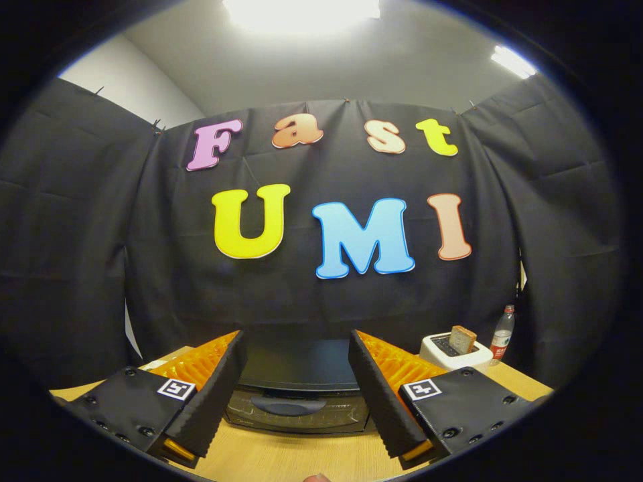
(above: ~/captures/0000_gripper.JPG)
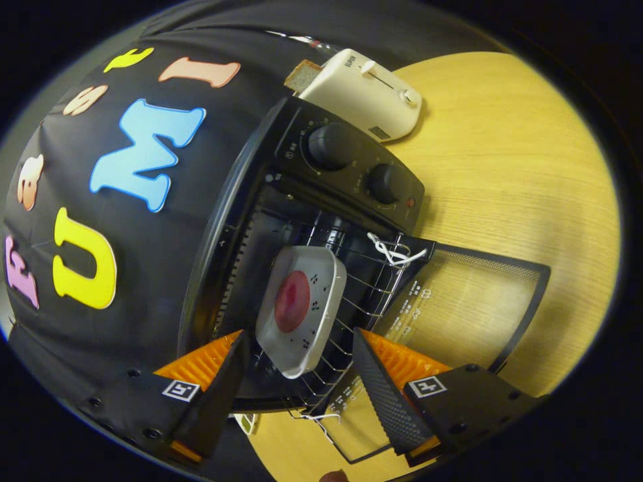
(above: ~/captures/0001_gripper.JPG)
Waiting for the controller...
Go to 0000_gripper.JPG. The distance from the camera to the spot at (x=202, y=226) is 79cm.
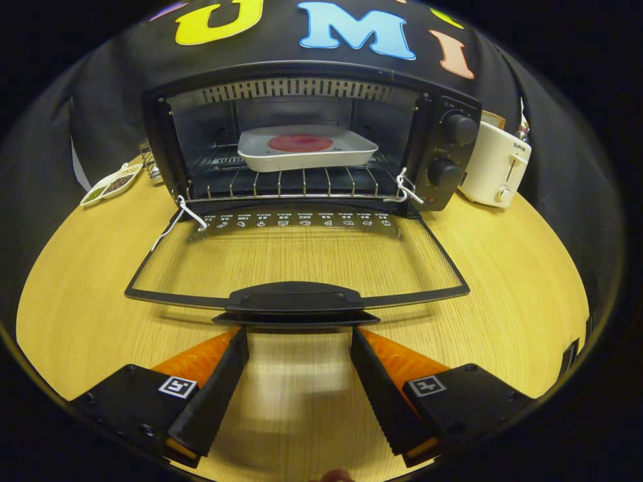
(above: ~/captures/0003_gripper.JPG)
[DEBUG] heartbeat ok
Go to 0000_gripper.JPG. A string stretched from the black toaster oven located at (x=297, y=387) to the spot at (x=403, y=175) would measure 89cm.
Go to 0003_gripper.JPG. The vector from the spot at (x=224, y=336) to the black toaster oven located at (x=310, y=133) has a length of 28cm.
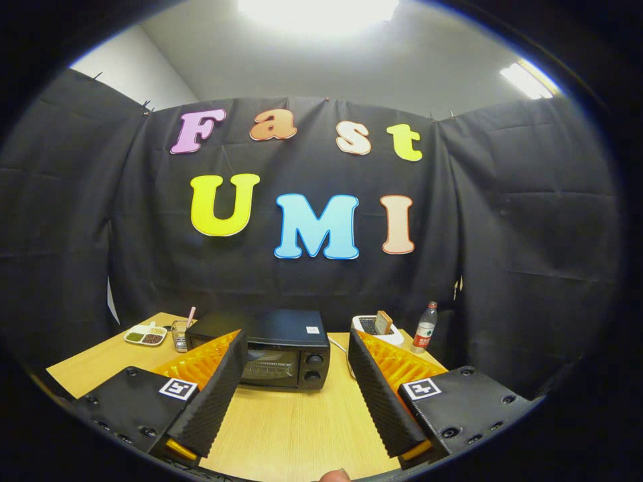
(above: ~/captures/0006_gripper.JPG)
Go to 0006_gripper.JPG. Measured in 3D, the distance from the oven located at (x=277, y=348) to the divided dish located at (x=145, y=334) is 53cm.
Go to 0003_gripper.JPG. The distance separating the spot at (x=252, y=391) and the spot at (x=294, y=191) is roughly 21cm.
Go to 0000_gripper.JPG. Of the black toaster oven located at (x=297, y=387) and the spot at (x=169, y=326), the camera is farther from the spot at (x=169, y=326).
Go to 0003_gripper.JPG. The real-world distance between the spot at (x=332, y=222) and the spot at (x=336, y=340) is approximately 14cm.
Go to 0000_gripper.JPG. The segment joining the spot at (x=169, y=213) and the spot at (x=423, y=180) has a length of 112cm.
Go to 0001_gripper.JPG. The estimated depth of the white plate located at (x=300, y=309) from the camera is 20cm.
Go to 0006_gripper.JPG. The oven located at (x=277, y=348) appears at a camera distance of 40cm.
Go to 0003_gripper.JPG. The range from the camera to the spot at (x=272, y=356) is 13cm.
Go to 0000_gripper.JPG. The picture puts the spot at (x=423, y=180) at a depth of 83cm.
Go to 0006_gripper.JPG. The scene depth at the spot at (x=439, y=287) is 94cm.
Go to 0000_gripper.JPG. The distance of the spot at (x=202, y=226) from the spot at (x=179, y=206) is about 19cm.
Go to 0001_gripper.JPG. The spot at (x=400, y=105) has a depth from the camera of 23cm.
